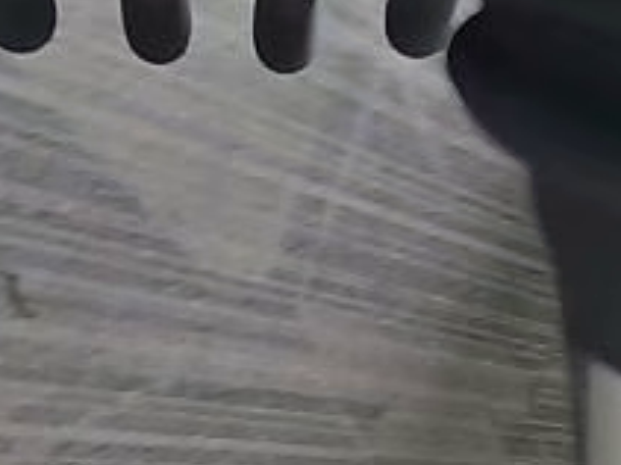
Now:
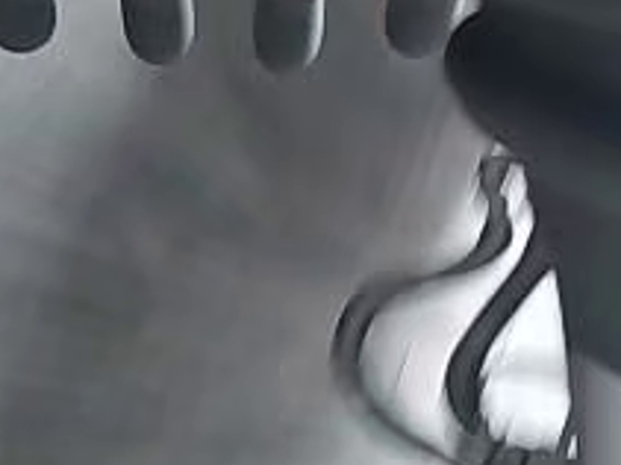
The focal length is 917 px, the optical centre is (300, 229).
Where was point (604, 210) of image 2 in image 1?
on the gripper
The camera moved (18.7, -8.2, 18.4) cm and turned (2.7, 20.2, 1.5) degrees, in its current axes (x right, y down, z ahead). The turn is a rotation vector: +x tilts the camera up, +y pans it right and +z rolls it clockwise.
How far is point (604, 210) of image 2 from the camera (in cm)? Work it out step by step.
In image 1: it moves with the camera, so can't triangulate
Depth by eye ≈ 7.2 cm
